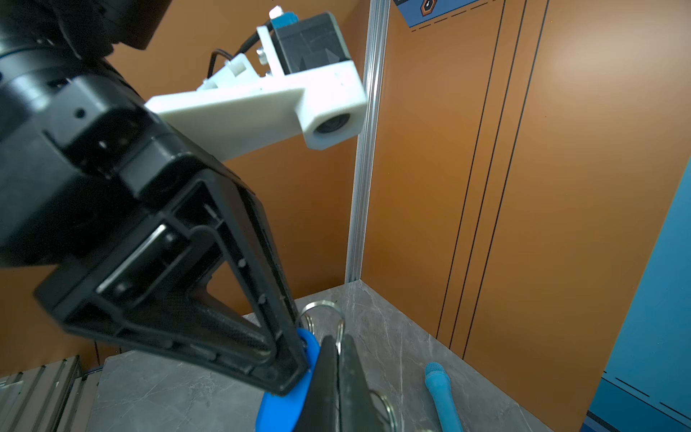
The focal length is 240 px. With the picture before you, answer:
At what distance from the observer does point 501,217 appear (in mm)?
506

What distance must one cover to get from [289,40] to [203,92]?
4.3 cm

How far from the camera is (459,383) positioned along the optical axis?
528 millimetres

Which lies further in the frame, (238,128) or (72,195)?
(238,128)

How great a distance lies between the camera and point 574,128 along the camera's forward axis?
406mm

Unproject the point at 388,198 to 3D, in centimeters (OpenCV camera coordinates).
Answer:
(16.0, -2.9, 76.3)

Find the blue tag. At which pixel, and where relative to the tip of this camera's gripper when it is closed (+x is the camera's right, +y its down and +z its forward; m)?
[277, 407], offset (-0.023, 0.026, 0.005)

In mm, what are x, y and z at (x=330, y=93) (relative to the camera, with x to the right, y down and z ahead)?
(-3, -46, 104)

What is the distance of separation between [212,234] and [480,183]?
577 millimetres

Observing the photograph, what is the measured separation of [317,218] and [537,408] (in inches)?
25.26

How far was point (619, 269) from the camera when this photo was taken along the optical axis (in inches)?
14.80

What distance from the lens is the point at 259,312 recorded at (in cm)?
9.5

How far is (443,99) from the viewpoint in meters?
0.59

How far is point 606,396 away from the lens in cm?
39.6

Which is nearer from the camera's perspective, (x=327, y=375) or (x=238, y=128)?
(x=327, y=375)

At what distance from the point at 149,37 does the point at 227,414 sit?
1.748 ft

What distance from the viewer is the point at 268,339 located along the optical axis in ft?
0.31

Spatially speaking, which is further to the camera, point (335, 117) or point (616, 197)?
point (616, 197)
